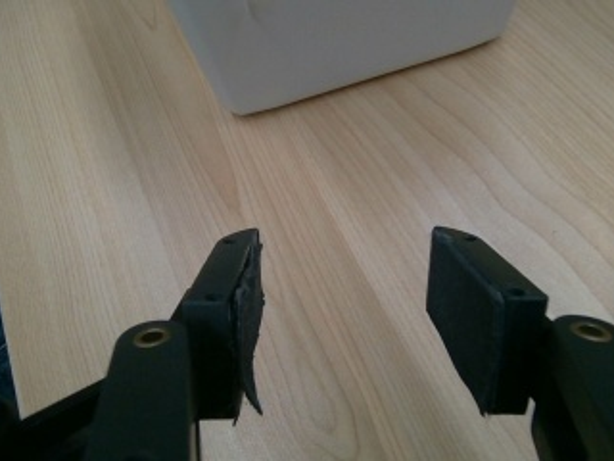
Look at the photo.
measured depth of point (160, 104) (centimeters)	23.2
distance from camera to point (354, 319) (centimeters)	17.3
how much farther point (229, 87) is than point (603, 335) (centimeters)	12.5
the box @ (338, 37) distance from viewpoint (centimeters)	18.1
camera depth of point (71, 262) (centimeters)	20.2
the box @ (338, 37)–point (229, 87) distance (centimeters)	5.4
point (423, 35) depth estimate (centimeters)	19.4
